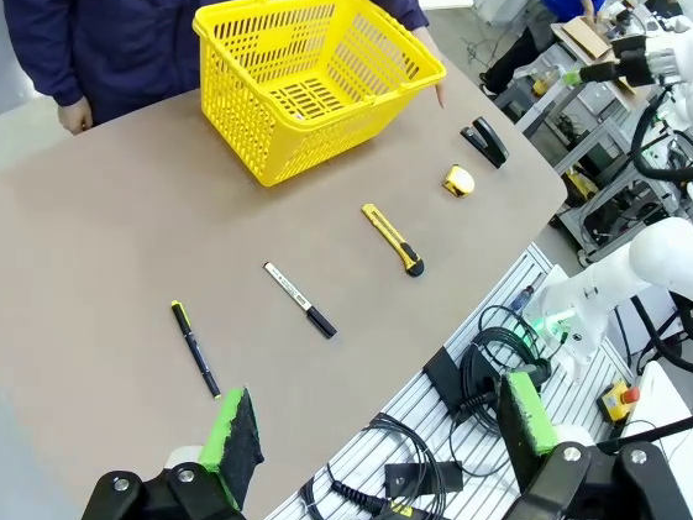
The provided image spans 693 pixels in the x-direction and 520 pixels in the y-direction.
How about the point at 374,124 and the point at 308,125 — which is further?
the point at 374,124

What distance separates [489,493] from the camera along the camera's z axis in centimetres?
74.3

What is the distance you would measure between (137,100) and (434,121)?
612 mm

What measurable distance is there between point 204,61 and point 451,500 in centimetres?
82.9

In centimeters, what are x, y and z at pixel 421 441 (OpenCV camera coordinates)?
(12.7, 30.7, 70.8)

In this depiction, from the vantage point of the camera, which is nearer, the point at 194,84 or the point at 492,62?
the point at 194,84

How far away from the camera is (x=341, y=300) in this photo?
25.39 inches

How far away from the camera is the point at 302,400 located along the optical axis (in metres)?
0.553

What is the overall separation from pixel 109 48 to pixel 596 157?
2863 mm

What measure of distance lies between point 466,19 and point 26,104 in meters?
3.748

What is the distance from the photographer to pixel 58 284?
490 mm

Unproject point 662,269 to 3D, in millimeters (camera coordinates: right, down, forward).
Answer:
(573, 20, 670)

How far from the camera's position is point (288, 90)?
2.615ft

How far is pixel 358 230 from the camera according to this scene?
716 millimetres

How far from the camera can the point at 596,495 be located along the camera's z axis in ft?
0.286

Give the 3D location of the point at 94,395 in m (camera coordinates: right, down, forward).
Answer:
(-0.296, 0.161, 0.452)

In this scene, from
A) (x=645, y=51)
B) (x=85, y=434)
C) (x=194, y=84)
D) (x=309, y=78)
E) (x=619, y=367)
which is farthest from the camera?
(x=619, y=367)

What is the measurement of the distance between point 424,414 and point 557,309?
424 mm

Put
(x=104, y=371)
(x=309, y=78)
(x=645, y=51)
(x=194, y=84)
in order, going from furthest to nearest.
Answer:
(x=309, y=78)
(x=194, y=84)
(x=645, y=51)
(x=104, y=371)

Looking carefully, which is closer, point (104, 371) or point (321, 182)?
point (104, 371)

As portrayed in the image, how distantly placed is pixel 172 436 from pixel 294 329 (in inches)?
8.53

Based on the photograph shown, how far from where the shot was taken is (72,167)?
1.848ft

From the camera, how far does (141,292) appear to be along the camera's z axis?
20.99 inches
